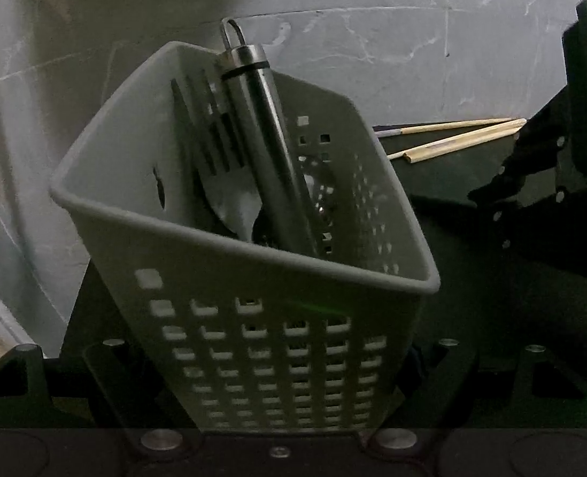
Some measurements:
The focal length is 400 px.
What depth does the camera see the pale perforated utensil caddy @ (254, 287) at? 0.085 meters
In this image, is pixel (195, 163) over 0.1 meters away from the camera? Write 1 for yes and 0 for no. 1
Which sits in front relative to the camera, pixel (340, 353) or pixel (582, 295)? pixel (340, 353)
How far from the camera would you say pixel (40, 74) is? 0.356 meters
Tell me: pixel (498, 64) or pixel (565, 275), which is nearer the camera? pixel (565, 275)
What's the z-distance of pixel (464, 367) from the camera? 0.085 meters
